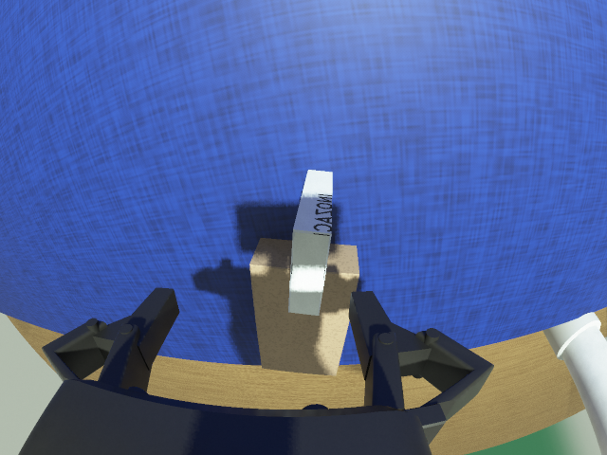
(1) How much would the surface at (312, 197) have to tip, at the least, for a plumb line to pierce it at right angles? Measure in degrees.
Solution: 90 degrees
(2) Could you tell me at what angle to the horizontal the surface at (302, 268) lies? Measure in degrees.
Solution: 0 degrees
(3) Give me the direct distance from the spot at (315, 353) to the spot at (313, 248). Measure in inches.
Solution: 6.2 in
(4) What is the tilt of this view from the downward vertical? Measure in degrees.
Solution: 31 degrees
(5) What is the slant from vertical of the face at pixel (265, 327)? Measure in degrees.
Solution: 90 degrees
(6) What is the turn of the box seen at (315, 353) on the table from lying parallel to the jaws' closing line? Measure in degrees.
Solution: 89 degrees
